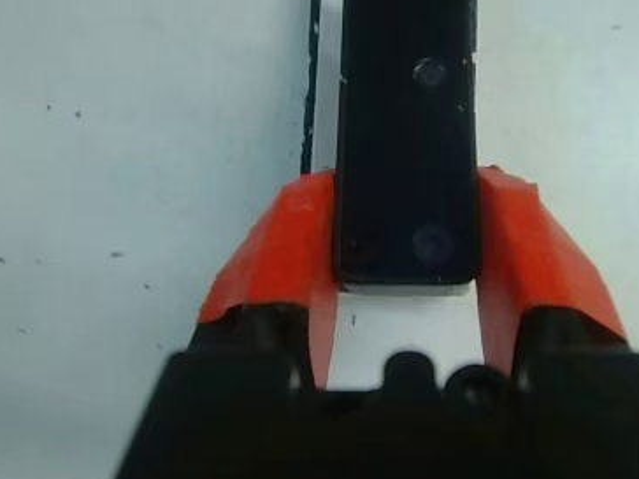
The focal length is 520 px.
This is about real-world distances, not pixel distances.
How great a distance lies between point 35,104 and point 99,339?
79mm

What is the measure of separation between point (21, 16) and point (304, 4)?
0.304 feet

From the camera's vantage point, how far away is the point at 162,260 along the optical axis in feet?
0.576

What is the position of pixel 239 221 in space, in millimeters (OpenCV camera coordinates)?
(-25, -6, 174)

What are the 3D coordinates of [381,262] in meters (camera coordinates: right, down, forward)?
(0.013, 0.005, 0.104)

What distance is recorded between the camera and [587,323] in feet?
0.225

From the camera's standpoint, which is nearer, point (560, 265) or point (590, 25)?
point (560, 265)

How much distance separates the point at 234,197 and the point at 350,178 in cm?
7.4

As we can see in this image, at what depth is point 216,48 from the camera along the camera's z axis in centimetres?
17.9

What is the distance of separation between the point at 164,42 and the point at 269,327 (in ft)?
0.450

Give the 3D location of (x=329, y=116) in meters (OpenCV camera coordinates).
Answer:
(0.003, -0.035, 0.152)

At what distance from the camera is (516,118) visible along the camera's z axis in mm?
166

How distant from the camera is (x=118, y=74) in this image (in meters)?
0.182

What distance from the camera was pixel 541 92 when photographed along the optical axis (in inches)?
6.50

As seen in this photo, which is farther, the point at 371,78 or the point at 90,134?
the point at 90,134

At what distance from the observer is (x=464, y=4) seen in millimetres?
112

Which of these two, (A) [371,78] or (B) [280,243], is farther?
(A) [371,78]

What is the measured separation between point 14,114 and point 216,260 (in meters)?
0.081

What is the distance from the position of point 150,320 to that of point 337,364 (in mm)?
60

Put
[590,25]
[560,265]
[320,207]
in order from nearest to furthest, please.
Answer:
[560,265]
[320,207]
[590,25]

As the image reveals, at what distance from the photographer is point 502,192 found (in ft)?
0.323

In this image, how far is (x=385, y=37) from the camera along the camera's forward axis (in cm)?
11.4

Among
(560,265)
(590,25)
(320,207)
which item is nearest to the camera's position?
(560,265)
